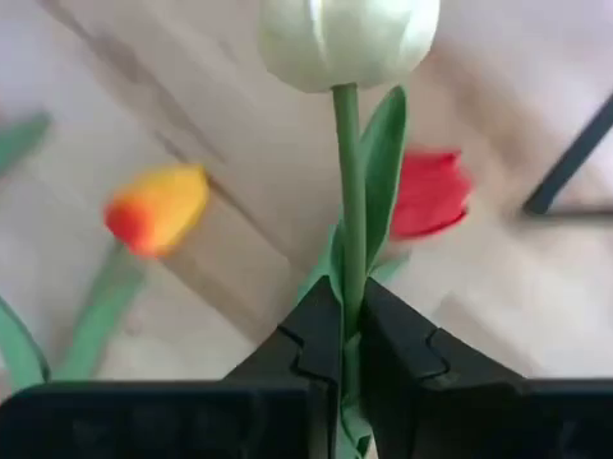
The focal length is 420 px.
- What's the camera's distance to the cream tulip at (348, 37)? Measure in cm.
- Approx. 8.0 centimeters
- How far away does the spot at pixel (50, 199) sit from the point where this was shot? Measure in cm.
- Approx. 20.4 centimeters
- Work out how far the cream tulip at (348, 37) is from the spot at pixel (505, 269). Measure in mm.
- Approx. 191 millimeters
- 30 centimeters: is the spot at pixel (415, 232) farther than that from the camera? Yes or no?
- No
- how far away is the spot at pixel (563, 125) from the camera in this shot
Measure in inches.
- Approx. 8.9 inches
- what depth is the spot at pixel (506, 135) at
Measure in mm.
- Approx. 227 millimeters
